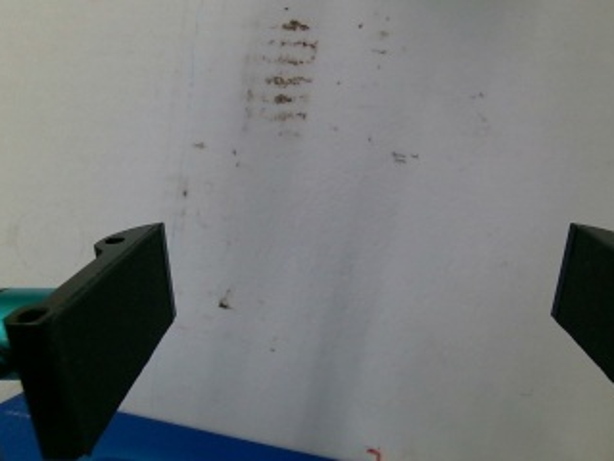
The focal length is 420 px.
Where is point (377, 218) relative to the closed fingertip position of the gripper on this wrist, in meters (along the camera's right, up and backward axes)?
(0.028, 0.015, -0.142)

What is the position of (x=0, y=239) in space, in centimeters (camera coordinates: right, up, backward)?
(-20.8, -0.6, -29.2)

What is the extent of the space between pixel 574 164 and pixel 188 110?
0.238m

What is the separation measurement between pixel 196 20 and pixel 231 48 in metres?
0.029

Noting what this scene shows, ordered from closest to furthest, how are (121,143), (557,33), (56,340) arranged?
(56,340) → (557,33) → (121,143)

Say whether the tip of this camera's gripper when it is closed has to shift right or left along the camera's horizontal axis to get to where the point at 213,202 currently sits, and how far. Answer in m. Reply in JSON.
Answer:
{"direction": "left", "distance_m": 0.074}

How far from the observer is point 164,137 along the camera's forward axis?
0.891ft

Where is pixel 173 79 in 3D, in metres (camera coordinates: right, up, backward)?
(-0.085, 0.096, -0.269)

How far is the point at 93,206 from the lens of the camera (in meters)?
0.281

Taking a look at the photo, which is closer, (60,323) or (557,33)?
(60,323)

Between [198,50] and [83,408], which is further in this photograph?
[198,50]

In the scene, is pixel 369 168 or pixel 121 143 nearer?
pixel 369 168

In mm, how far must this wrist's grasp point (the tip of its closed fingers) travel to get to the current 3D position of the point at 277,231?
154

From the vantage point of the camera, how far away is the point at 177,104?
0.269 meters

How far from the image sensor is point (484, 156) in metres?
0.244

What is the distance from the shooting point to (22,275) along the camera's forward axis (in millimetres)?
291

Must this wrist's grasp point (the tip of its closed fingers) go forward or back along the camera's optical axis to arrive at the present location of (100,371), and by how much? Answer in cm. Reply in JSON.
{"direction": "back", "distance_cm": 3.9}

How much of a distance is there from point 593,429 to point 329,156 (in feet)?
0.756

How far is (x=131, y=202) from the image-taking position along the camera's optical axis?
277mm

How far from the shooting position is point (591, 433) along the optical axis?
0.242 m

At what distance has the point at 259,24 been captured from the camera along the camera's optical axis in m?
0.260

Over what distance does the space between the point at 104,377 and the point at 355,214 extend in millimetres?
196

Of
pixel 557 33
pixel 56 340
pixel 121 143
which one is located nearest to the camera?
pixel 56 340

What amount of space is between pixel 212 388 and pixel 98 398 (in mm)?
215

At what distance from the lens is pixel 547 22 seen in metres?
0.236

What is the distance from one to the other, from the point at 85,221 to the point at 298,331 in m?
0.159

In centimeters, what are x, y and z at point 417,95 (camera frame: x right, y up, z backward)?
(6.7, 8.2, -24.8)
